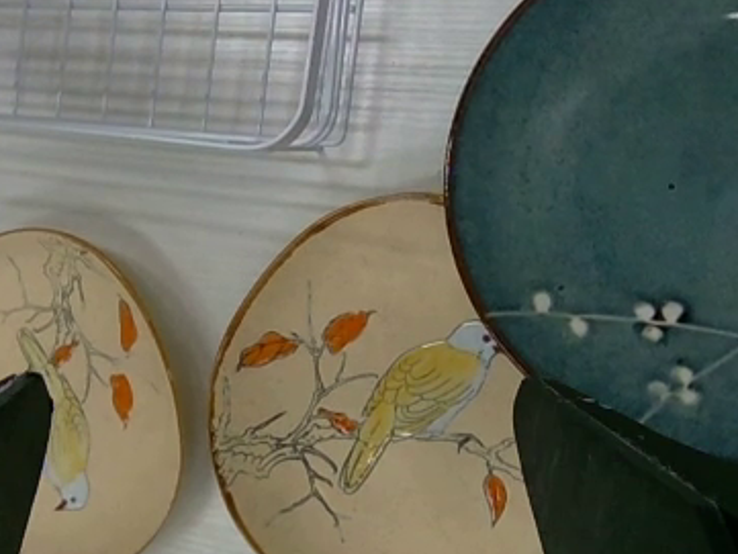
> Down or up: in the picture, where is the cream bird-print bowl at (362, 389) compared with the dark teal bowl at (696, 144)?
down
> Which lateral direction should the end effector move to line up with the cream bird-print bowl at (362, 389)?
right
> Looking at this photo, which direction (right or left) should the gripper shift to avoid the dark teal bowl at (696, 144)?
left
